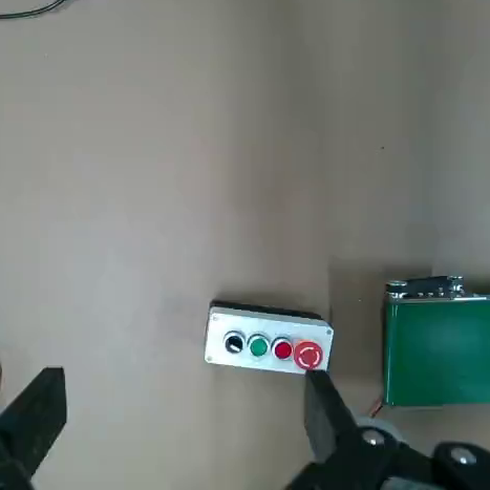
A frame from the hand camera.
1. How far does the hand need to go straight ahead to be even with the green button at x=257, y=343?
0.377 m
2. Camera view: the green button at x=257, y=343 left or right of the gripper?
right
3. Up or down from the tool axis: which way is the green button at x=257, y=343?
down
